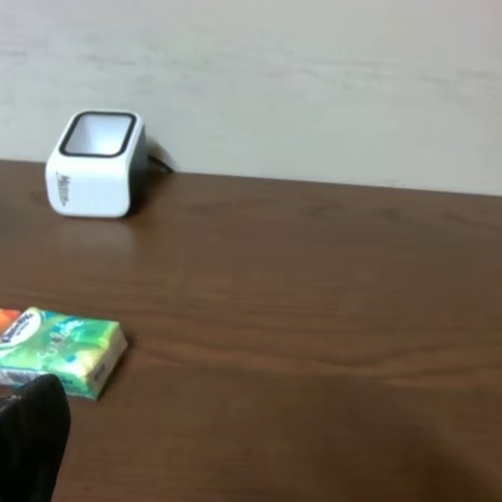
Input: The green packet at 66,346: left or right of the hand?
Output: left
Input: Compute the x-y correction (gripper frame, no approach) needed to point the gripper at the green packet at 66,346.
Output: 14.3 cm to the left, 10.4 cm down
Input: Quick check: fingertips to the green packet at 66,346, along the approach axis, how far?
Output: around 16.2 cm
